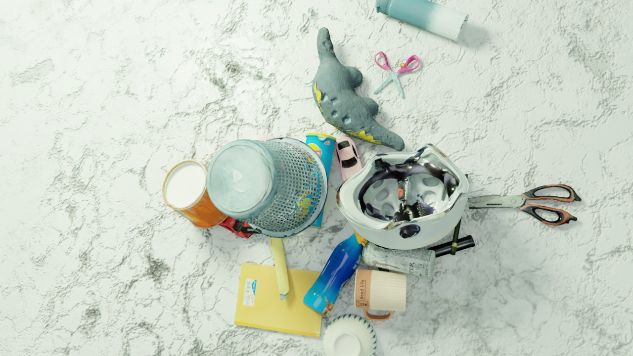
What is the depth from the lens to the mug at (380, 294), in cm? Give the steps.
Opposite edges: (354, 294), (406, 294)
Physical size parallel to the image plane ≈ 11.1 cm
Size in pixels = 406 - 354 = 52 px
Focal length ≈ 450 px
Depth = focal length × physical size / size in pixels = 450 × 11.1 / 52 = 96.1 cm
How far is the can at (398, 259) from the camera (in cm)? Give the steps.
Opposite edges: (362, 253), (434, 264)
Physical size parallel to the image plane ≈ 15.5 cm
Size in pixels = √((434 - 362)² + (264 - 253)²) = 73 px
Depth = focal length × physical size / size in pixels = 450 × 15.5 / 73 = 95.5 cm
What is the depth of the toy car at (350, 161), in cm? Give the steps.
Opposite edges: (342, 136), (353, 175)
Physical size parallel to the image plane ≈ 9.4 cm
Size in pixels = √((353 - 342)² + (175 - 136)²) = 41 px
Depth = focal length × physical size / size in pixels = 450 × 9.4 / 41 = 103.2 cm
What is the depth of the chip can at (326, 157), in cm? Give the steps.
Opposite edges: (322, 133), (311, 227)
Physical size parallel to the image plane ≈ 21.4 cm
Size in pixels = √((322 - 311)² + (227 - 133)²) = 95 px
Depth = focal length × physical size / size in pixels = 450 × 21.4 / 95 = 101.4 cm
